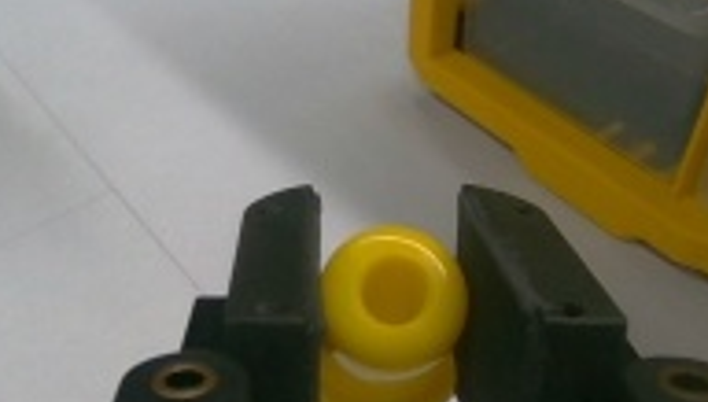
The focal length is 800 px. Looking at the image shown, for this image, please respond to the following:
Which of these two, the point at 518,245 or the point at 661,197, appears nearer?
the point at 518,245

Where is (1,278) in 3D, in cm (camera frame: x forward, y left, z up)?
(29.7, 13.4, -3.0)

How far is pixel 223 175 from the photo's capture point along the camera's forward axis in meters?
0.339

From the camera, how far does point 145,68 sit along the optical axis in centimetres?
39.4

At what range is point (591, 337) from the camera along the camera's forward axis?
76 mm

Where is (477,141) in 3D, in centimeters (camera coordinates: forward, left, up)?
(35.3, -5.3, 2.6)

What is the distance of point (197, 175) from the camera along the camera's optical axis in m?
0.339

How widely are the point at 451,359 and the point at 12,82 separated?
0.344 metres

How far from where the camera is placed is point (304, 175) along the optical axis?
339 mm

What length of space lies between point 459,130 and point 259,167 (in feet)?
0.294

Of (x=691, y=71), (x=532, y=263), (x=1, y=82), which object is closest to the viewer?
(x=532, y=263)

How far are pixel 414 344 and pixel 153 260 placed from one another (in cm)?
22.8

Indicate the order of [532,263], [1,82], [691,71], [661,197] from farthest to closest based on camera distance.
[1,82]
[661,197]
[691,71]
[532,263]

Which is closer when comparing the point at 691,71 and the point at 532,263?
the point at 532,263

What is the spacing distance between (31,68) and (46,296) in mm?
151

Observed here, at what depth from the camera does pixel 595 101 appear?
30.8cm

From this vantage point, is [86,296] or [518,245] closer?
[518,245]

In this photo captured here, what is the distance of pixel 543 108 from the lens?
0.329 meters

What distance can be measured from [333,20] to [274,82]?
0.061 m

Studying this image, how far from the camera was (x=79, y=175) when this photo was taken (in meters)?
0.339

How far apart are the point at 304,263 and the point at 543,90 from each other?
25.9 cm

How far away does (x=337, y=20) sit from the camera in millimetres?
424

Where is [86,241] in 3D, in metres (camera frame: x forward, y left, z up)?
(0.312, 0.106, -0.016)
